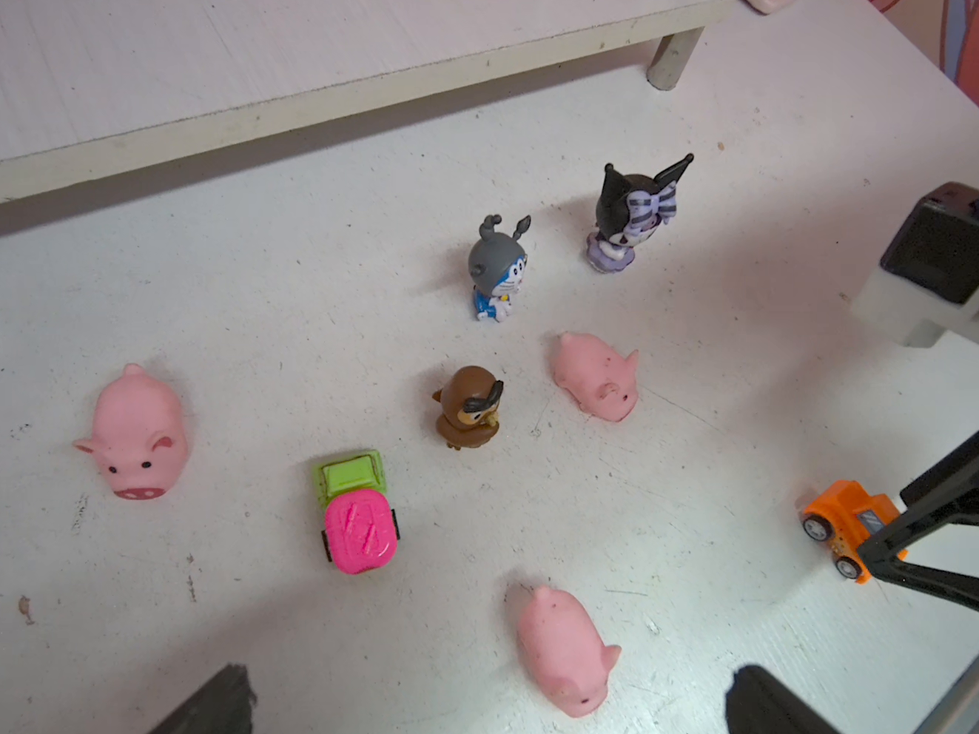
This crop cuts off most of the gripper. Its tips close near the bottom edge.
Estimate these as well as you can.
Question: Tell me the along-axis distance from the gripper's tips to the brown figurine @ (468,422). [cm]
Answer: For the fingertips to be even with the brown figurine @ (468,422), the arm must advance 12.7 centimetres.

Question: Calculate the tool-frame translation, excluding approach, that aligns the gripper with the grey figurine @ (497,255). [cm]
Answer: To center the grey figurine @ (497,255) on the tool axis, the gripper moves 0.5 centimetres to the right and 4.4 centimetres up.

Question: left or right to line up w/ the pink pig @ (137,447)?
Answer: To bring the tool in line with the pink pig @ (137,447), nudge it left.

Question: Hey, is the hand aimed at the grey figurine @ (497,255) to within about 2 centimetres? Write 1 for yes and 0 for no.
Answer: 0

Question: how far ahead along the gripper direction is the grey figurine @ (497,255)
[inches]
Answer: The forward offset of the grey figurine @ (497,255) from the gripper's fingertips along the approach axis is 7.3 inches.

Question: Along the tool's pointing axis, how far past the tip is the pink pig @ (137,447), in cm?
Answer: The forward distance from the fingertips along the approach axis to the pink pig @ (137,447) is 10.4 centimetres.

